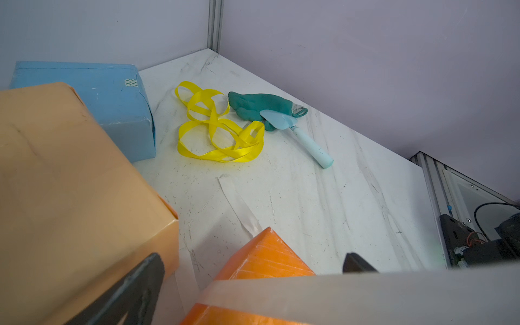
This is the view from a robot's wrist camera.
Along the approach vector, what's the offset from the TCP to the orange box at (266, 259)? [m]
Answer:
about 0.047 meters
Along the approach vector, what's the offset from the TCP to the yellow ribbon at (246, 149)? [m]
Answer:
about 0.240 meters
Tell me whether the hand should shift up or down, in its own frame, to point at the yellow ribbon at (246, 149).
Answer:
down
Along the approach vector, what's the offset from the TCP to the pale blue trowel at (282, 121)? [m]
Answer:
about 0.336 meters
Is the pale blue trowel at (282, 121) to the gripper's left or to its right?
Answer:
right
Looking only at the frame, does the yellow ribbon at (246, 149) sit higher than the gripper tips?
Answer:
yes
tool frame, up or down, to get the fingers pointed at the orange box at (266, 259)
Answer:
down
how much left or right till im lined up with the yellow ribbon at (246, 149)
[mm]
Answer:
17 millimeters to the left
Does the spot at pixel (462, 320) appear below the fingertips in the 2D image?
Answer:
yes
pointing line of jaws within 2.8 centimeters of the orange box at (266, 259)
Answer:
no
